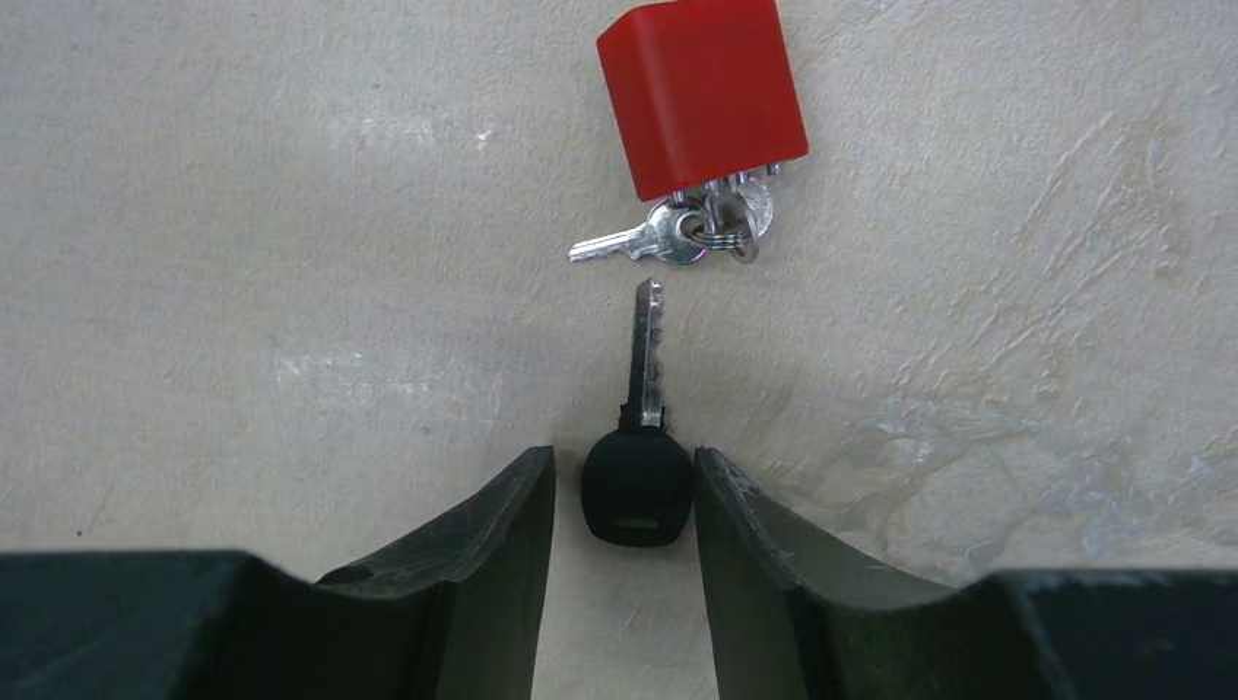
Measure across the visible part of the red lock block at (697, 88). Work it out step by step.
Physical size: about 3.4 cm
Endpoints: (615, 111), (789, 64)
Apparent size = sqrt((789 - 615)^2 + (111 - 64)^2) = 180 px
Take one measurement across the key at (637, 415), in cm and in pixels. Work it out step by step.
Physical size: about 6.2 cm
Endpoints: (637, 290), (637, 546)
Apparent size = 546 - 290 = 256 px
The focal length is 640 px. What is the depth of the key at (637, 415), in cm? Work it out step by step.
Depth = focal length * physical size / apparent size = 640 * 6.2 / 256 = 15.5 cm
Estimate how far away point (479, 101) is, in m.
0.138
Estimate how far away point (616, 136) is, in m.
0.137
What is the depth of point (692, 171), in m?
0.110
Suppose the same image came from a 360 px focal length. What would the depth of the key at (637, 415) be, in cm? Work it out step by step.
Depth = focal length * physical size / apparent size = 360 * 6.2 / 256 = 8.7 cm
